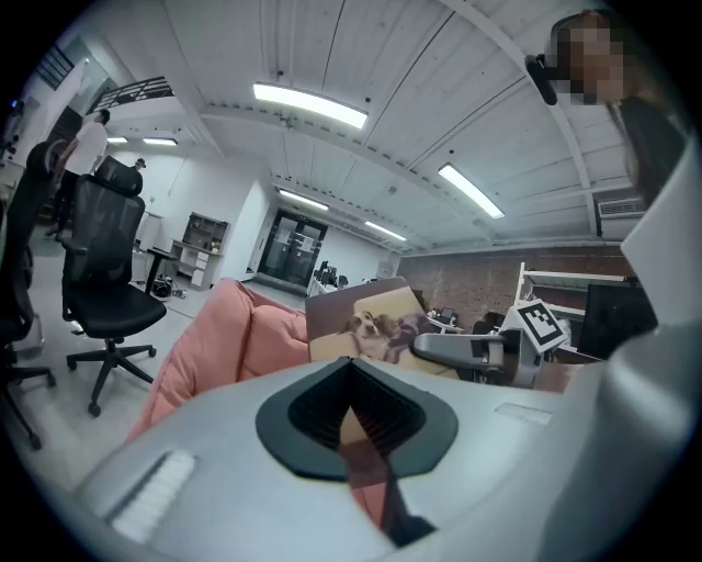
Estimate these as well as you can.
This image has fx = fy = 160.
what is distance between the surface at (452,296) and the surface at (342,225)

11.9 ft

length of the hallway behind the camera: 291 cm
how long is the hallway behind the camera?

291 cm

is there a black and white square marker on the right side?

yes, there's a black and white square marker over on the right.

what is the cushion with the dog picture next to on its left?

the puffy pink fabric

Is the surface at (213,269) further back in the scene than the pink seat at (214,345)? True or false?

true

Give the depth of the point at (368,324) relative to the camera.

0.6 ft

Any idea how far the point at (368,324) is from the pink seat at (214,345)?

1.2 ft

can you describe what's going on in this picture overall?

it's a fisheye view of a bright, open office or workshop, with a pale gripper or robot part filling the bottom of the frame. there's puffy pink fabric and a cushion with a dog picture in the middle, and black office chairs on the left. a couple of people are around, and long ceiling lights run overhead.

